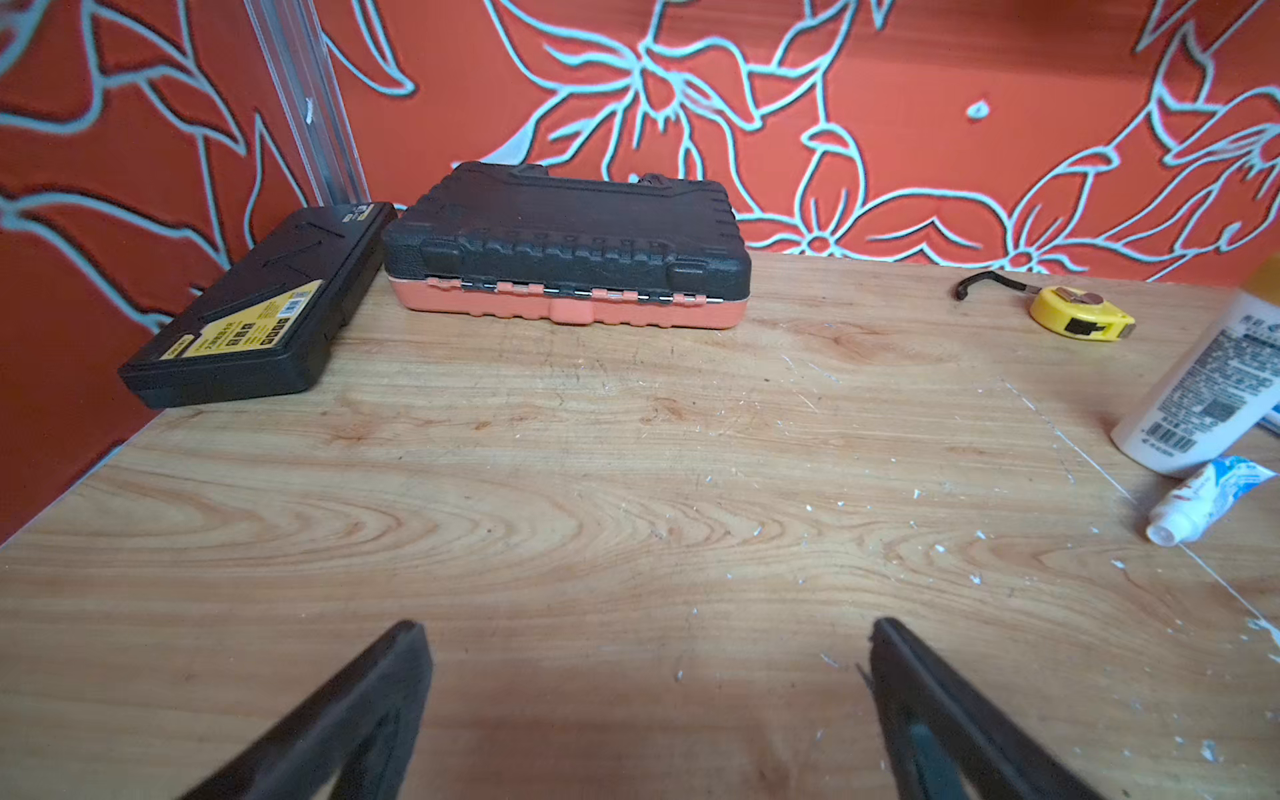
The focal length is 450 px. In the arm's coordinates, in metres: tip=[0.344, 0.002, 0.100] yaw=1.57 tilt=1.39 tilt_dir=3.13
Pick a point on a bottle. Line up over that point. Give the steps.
Bottle: at (1171, 415)
Where the gripper would land: (634, 776)
Error right in the image ≈ 0.304 m
Error up in the image ≈ 0.151 m
Image right, in the arm's axes = (cos(yaw), sin(yaw)) = (cos(1.57), sin(1.57)) = (0.001, 1.000)
Image up, in the arm's axes = (-sin(yaw), cos(yaw)) = (-1.000, 0.001)
Move = error right × image right + error up × image up = 0.304 × (0.001, 1.000) + 0.151 × (-1.000, 0.001) = (-0.151, 0.304) m
Goal = tip + move = (0.344, 0.002) + (-0.151, 0.304) = (0.193, 0.306) m
Distance to move = √((-0.151)² + 0.304²) = 0.339 m
Lined up before moving (within 0.02 m)? 0.339 ≥ 0.02, so no
